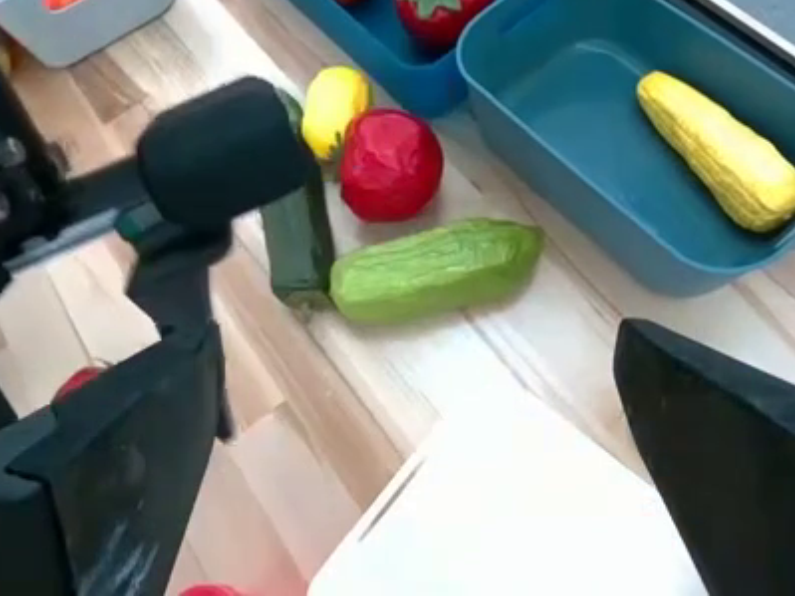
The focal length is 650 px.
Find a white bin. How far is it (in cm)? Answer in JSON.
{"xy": [62, 34], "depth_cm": 49.9}
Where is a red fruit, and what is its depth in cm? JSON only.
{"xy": [389, 164], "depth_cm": 37.4}
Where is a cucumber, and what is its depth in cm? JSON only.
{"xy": [453, 268], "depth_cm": 35.8}
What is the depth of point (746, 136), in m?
0.366
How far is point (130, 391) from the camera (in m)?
0.077
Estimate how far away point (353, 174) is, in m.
0.382
